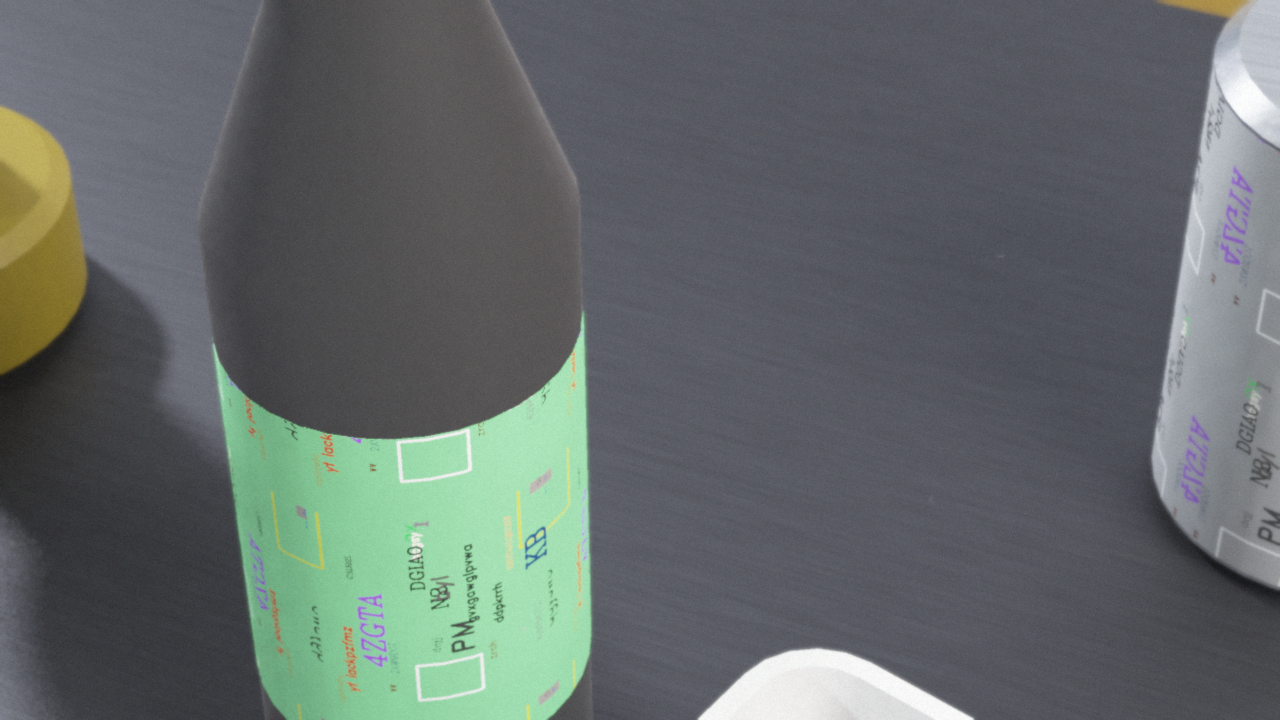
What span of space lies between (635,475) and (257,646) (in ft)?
0.418

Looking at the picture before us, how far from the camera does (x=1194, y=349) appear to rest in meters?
0.544

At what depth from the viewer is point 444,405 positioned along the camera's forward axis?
42.3 cm

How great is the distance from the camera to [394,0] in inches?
15.41

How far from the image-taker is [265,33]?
404mm

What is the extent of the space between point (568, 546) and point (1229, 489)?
15.5 centimetres

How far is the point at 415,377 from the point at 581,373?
0.133ft

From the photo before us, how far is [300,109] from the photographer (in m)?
0.401

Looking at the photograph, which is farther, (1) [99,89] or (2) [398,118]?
(1) [99,89]

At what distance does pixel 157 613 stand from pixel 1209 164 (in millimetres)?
226

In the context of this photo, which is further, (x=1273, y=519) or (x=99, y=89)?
(x=99, y=89)

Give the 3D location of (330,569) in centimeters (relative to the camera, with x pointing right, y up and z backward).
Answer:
(-5.0, -3.4, -44.6)

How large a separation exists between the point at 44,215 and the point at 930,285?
20.1 centimetres

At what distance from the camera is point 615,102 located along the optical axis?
0.694 metres

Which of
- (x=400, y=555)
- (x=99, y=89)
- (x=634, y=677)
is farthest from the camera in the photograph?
(x=99, y=89)

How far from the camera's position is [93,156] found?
26.66 inches

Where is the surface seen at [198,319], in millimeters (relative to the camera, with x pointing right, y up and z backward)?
(-101, 9, -629)

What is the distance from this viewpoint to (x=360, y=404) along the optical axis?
421 mm

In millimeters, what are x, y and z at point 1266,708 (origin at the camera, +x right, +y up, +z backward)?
(122, -68, -536)

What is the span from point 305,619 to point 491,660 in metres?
0.032

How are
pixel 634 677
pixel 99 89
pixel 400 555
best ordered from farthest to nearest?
pixel 99 89 > pixel 634 677 > pixel 400 555

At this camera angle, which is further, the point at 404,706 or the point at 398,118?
the point at 404,706

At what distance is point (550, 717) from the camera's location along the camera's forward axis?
0.483 meters
